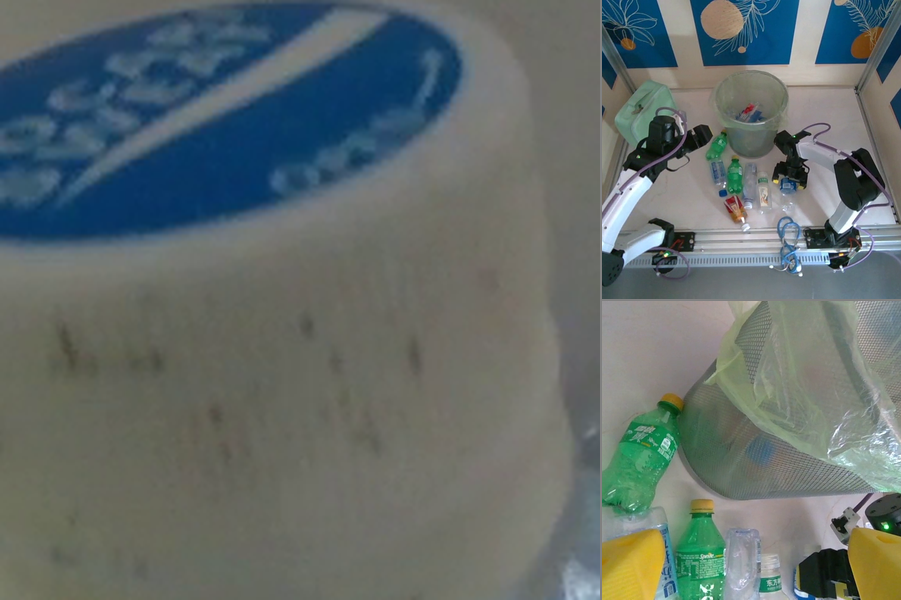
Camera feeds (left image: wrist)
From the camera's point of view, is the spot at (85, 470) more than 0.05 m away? Yes
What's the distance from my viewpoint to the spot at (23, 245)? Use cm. 6.8 cm.
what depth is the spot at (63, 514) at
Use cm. Estimated at 7.1 cm.
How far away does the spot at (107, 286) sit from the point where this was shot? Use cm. Roughly 6.6 cm from the viewpoint.
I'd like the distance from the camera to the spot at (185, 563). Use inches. It's 2.8 in away.
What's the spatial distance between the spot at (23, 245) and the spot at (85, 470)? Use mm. Roughly 13 mm in a straight line.
